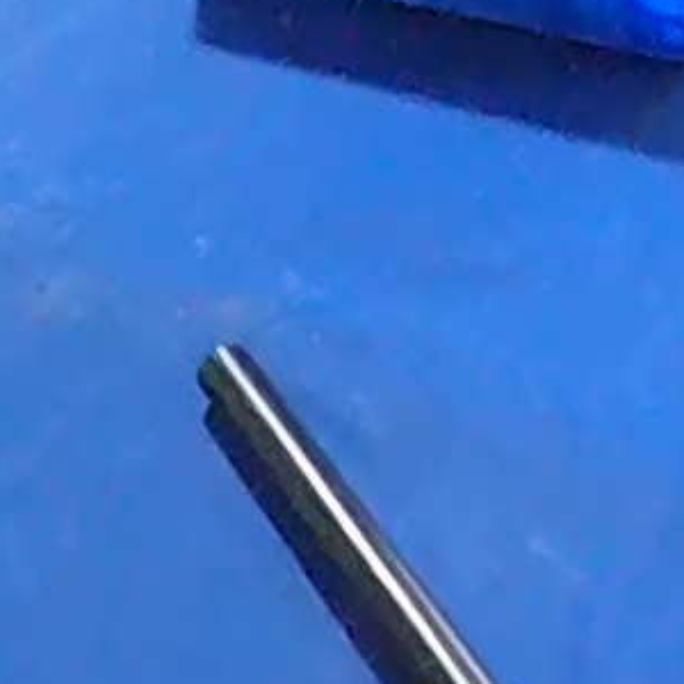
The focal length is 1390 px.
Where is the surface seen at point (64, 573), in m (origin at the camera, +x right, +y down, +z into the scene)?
(-0.104, 0.087, 0.542)

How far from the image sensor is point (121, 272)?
64.2cm

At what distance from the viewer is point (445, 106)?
70.2 centimetres

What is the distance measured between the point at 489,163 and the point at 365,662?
0.263m

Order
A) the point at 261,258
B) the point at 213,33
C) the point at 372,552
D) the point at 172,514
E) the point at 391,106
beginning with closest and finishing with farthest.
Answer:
the point at 372,552 < the point at 172,514 < the point at 261,258 < the point at 391,106 < the point at 213,33

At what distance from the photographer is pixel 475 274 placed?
0.610 metres

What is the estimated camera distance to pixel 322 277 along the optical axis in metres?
0.619

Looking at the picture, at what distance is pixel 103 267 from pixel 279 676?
0.764ft

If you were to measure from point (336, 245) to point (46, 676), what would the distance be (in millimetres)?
224

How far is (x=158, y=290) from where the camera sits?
24.80 inches

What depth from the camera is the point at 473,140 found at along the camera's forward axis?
673mm

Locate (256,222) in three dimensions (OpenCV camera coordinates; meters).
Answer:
(-0.040, -0.056, 0.648)

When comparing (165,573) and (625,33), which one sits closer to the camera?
(165,573)

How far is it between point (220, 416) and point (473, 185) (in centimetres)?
17.0

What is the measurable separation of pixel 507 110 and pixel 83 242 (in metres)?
0.217

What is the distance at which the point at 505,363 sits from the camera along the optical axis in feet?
1.910

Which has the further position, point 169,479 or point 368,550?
point 169,479

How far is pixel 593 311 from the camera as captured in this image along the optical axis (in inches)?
23.03

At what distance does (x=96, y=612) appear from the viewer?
52.7cm

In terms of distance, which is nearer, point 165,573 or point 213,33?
point 165,573

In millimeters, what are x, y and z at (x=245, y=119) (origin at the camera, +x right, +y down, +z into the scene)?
(-49, -113, 706)

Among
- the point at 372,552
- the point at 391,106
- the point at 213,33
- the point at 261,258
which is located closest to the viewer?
the point at 372,552

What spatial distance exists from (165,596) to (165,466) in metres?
0.060
